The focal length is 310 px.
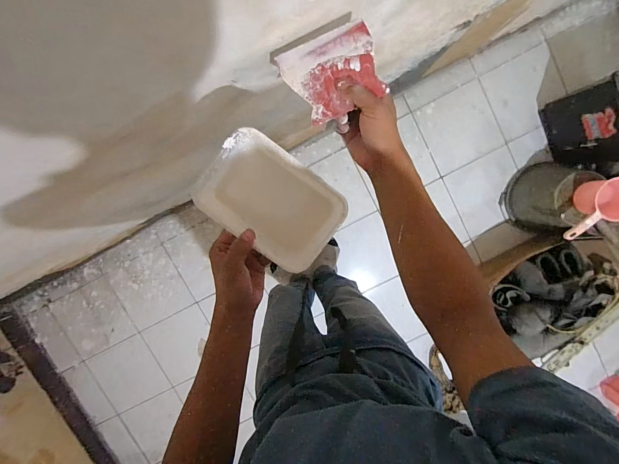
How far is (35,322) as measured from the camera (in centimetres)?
136.2

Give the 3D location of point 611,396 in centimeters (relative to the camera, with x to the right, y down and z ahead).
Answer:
(138.8, 75.5, 143.6)

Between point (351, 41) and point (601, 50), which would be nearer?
point (351, 41)

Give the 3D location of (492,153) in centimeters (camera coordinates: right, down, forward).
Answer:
(75.6, -32.3, 129.1)

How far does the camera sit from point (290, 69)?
0.412 metres

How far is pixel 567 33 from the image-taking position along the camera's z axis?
1.235 metres

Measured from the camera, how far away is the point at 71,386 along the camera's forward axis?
137.0 centimetres

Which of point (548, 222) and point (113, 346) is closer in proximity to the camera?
point (548, 222)

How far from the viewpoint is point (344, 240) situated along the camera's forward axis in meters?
1.408

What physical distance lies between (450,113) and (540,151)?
0.409 metres

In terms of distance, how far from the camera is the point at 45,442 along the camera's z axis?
46.03 inches

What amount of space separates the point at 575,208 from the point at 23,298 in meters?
2.139

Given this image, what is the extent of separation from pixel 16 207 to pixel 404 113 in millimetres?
1223

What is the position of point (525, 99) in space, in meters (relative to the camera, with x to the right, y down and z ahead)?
(0.868, -0.535, 1.259)

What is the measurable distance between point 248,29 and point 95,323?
1455mm

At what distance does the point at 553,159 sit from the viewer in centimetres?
128.5

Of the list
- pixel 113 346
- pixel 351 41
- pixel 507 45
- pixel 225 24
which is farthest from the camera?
pixel 113 346

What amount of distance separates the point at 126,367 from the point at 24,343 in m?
0.407

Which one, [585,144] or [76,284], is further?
[76,284]

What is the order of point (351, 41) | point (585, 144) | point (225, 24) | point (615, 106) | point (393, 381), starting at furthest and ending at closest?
point (585, 144) > point (615, 106) > point (393, 381) > point (351, 41) > point (225, 24)

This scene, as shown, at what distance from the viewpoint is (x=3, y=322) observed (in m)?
1.251

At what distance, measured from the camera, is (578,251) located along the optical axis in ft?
3.590

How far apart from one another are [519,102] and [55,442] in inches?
88.83
